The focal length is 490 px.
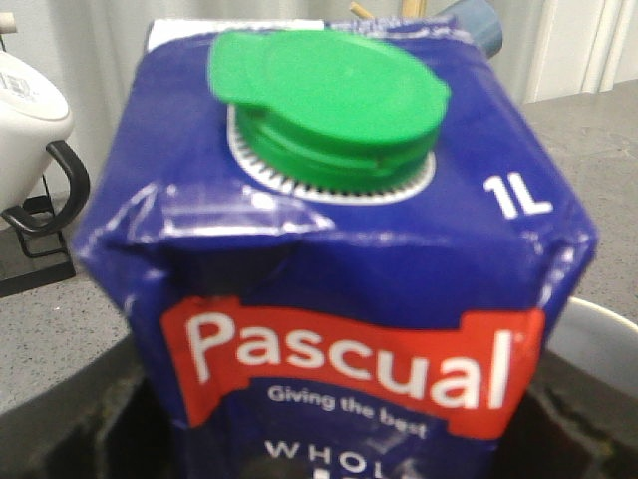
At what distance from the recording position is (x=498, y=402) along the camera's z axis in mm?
67

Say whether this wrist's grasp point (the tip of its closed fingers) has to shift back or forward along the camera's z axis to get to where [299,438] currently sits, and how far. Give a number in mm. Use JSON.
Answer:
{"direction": "back", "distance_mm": 42}

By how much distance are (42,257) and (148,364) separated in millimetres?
348

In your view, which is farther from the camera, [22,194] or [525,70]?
[525,70]

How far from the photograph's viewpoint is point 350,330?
0.207ft

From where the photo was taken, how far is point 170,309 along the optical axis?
0.200 feet

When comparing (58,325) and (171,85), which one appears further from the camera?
(58,325)

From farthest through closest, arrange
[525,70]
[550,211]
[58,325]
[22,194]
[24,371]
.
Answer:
[525,70] > [22,194] > [58,325] > [24,371] > [550,211]

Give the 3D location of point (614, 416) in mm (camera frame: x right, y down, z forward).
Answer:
(37, 25, 63)

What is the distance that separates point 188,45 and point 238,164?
0.03m

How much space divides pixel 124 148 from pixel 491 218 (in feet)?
0.16

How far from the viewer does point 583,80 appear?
32.47 inches

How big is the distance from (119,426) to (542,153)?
0.225 ft

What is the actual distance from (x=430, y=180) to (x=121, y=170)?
0.131ft

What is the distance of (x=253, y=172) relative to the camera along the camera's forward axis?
0.06m

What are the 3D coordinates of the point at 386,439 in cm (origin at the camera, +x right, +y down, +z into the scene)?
(1.0, 3.2, 7.2)

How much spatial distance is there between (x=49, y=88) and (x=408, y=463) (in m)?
0.33

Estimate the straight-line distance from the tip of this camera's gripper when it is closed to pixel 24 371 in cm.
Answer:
23.9

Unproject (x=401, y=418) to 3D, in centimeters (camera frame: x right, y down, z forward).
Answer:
(1.1, 2.8, 6.9)

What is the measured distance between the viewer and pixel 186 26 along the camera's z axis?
8.8cm

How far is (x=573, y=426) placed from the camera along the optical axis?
2.42 inches

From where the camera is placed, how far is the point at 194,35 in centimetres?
8.6

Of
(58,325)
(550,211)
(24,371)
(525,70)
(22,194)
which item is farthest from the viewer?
(525,70)

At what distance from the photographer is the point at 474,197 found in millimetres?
63

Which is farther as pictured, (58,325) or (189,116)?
(58,325)

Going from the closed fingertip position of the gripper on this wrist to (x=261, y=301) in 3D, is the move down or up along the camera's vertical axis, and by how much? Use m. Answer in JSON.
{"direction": "up", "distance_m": 0.023}

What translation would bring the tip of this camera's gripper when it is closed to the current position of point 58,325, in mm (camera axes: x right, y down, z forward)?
(-165, 34, 197)
